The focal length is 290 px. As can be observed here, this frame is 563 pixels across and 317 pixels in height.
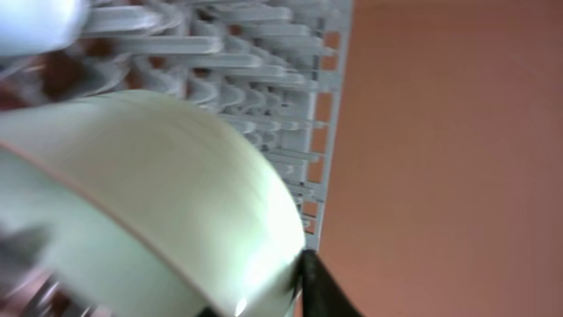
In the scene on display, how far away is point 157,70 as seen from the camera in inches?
9.29

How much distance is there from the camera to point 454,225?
1.642 ft

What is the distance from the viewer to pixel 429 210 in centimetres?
51.1

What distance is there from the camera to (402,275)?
1.739ft

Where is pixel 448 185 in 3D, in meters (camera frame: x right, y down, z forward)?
(0.298, 0.049, 0.499)

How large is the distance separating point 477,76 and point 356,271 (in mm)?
409

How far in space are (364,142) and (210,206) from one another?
0.495 metres

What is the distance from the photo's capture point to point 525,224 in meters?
0.467

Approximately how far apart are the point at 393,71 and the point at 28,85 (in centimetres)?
51.1

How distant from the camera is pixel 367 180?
21.13 inches

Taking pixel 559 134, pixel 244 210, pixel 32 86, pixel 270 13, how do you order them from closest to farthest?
1. pixel 244 210
2. pixel 32 86
3. pixel 270 13
4. pixel 559 134

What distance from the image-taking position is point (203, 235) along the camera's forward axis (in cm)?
7.0

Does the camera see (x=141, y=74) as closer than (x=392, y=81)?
Yes

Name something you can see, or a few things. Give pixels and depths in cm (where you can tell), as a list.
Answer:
- grey rack (263,79): 37.6 cm
- pale green bowl (132,194)

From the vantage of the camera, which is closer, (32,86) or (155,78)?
(32,86)

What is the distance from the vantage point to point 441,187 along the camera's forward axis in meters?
0.502

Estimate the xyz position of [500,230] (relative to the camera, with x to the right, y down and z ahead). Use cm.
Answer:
(37.7, 12.3, 47.9)

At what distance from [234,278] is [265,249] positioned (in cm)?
1.3
